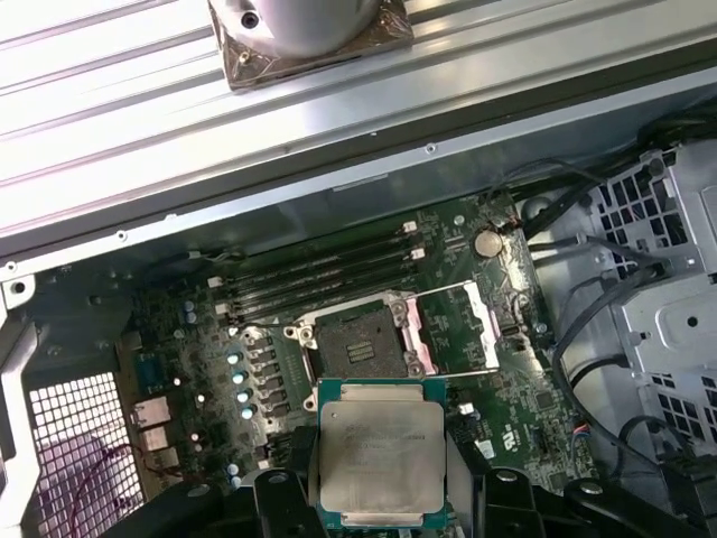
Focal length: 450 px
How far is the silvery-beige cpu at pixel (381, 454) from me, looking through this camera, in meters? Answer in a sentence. The camera is separated from the silvery-beige cpu at pixel (381, 454) by 0.152 m.
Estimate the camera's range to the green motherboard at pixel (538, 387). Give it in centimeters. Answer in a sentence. In this image, the depth of the green motherboard at pixel (538, 387) is roughly 32.7 cm.
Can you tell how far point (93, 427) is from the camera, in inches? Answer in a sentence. Seen from the camera, point (93, 427) lies at a depth of 10.3 in.
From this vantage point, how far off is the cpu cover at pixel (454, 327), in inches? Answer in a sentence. In camera coordinates, the cpu cover at pixel (454, 327) has a depth of 13.0 in.
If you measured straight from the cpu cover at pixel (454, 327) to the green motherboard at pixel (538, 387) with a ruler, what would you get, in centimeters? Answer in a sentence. Measured point to point, the cpu cover at pixel (454, 327) and the green motherboard at pixel (538, 387) are 7.6 cm apart.
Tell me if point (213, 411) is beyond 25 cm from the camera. Yes.
